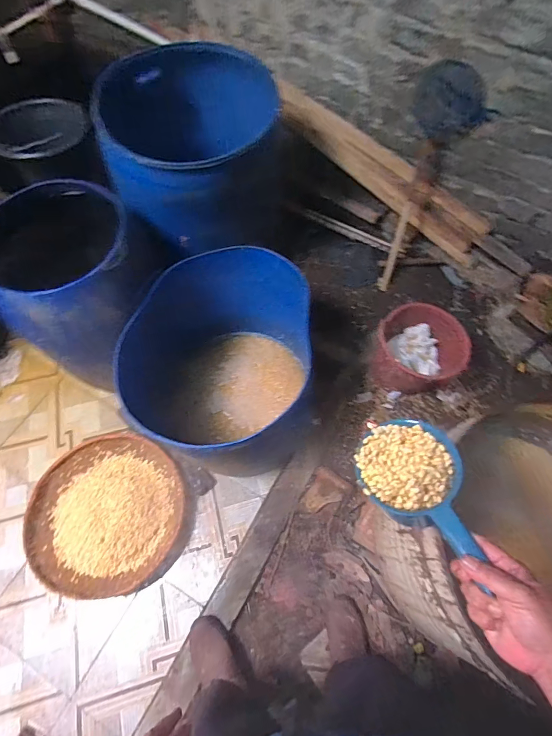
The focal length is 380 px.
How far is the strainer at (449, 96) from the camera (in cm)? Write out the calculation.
Edge pixels: (431, 63), (467, 135)
Real span: about 29.1 cm
Apparent span = sqrt((467 - 431)^2 + (135 - 63)^2) = 80 px
Distance from the camera = focal length * real span / apparent span = 380 * 29.1 / 80 = 138.2 cm
